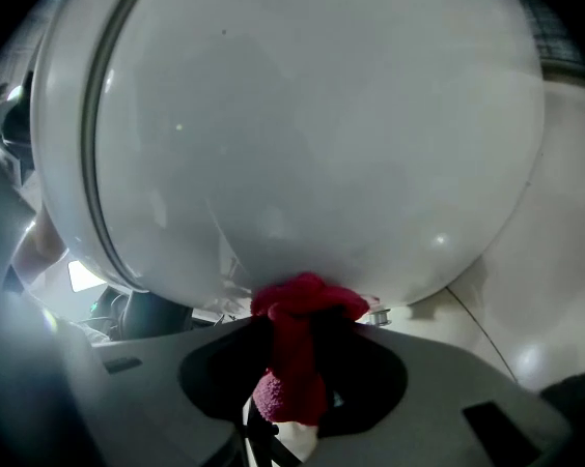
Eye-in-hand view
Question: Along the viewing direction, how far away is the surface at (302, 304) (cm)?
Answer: The camera is 9.6 centimetres from the surface at (302, 304).

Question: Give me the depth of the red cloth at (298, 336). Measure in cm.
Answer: Depth: 9.2 centimetres.

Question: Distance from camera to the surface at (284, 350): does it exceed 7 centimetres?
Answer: yes

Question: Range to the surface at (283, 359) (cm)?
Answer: 9.0 centimetres, roughly.

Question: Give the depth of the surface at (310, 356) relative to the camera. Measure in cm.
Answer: Roughly 9.1 centimetres.

